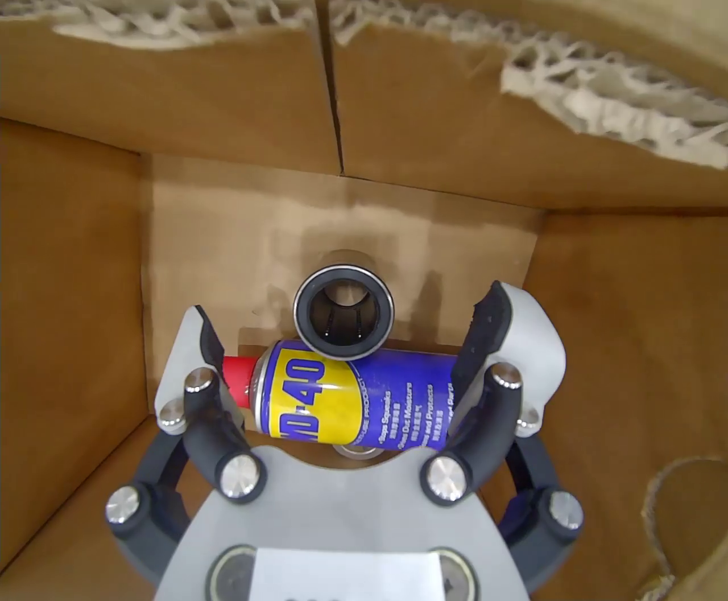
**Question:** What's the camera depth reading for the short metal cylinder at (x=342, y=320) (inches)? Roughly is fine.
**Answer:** 7in

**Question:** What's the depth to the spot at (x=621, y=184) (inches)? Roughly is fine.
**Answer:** 4in

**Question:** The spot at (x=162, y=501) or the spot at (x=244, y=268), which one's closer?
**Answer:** the spot at (x=162, y=501)

